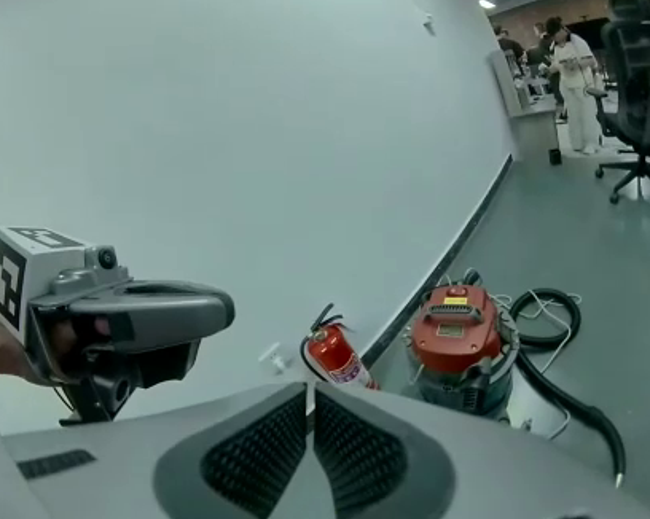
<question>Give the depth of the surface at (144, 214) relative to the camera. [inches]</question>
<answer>19.8</answer>
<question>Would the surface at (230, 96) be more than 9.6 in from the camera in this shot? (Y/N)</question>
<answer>Y.</answer>
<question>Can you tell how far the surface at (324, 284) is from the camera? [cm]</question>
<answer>83.9</answer>
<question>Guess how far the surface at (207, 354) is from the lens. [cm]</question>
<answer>62.8</answer>
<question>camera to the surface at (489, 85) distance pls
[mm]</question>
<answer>1610</answer>
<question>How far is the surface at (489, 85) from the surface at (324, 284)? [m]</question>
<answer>2.303</answer>
